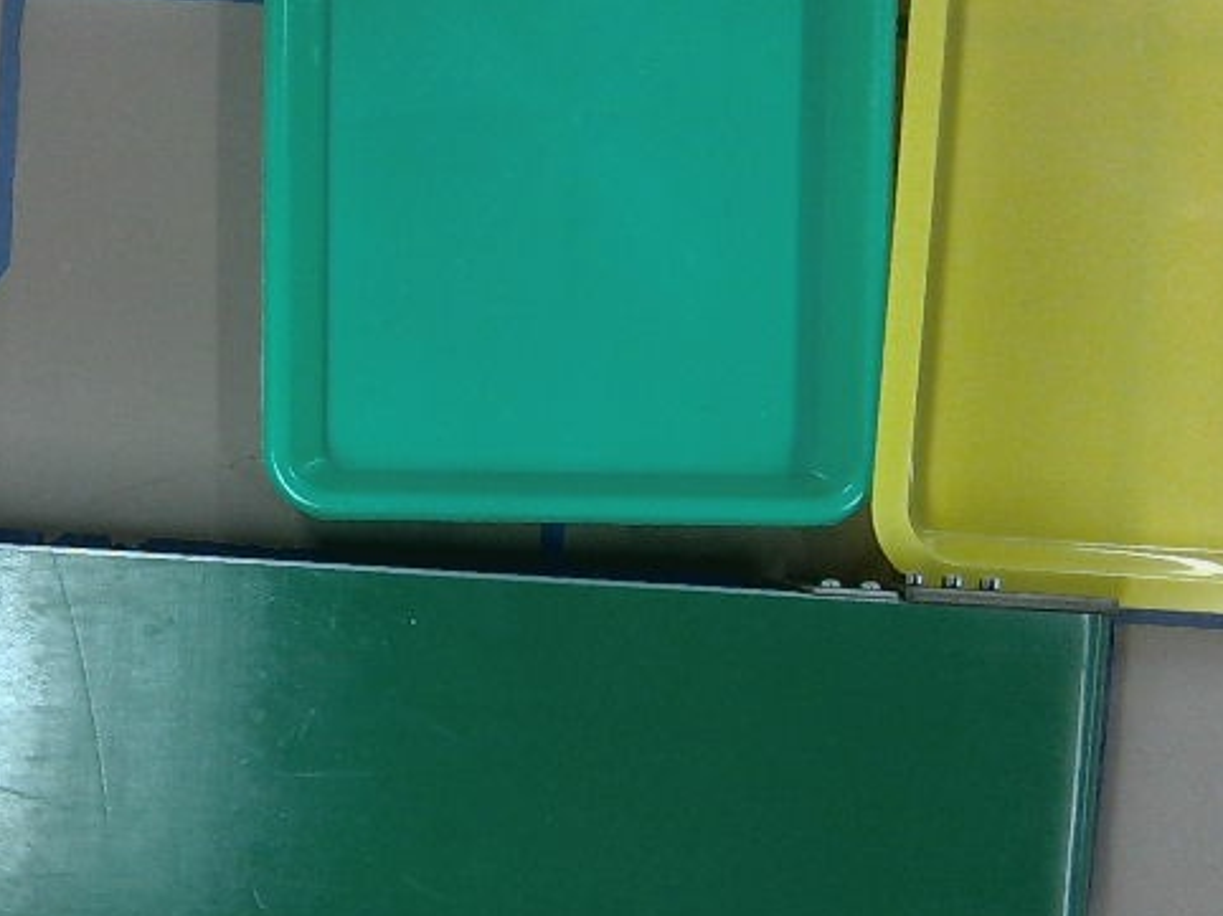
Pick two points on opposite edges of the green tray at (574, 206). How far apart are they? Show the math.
Actual size ~ 24.8 cm
Edges: (267, 239), (884, 239)
Size in the image = 884 - 267 = 617 px
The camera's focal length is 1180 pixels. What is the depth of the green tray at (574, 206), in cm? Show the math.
Distance = focal length * actual size / size in the image = 1180 * 24.8 / 617 = 47.4 cm
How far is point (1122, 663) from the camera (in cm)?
50.4
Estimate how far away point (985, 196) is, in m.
0.493
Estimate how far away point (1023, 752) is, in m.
0.438
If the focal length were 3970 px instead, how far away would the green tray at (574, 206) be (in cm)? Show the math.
Distance = focal length * actual size / size in the image = 3970 * 24.8 / 617 = 159.6 cm
